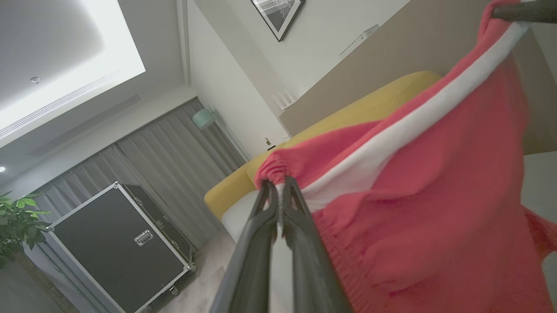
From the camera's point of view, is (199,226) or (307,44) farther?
(199,226)

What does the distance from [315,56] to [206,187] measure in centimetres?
256.5

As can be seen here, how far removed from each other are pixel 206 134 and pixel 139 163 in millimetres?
1064

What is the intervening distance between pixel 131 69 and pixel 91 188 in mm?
1713

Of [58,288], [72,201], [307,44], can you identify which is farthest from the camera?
[72,201]

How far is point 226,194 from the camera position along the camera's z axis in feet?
8.673

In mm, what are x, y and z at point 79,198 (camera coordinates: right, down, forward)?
(-2688, 434, 2765)

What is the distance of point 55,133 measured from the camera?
2.509 metres

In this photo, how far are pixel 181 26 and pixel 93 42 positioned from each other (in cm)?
84.0

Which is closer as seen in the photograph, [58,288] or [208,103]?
[58,288]

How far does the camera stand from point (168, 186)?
3162mm

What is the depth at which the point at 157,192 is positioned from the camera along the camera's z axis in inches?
122.16

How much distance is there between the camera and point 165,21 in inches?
85.00

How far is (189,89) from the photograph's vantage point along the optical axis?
11.222 ft

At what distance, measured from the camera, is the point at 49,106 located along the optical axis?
218.2 centimetres

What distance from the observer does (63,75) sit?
6.651 ft

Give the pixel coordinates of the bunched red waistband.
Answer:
(279,167)

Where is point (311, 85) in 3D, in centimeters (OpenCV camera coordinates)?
(26.4, -66.3, 173.5)
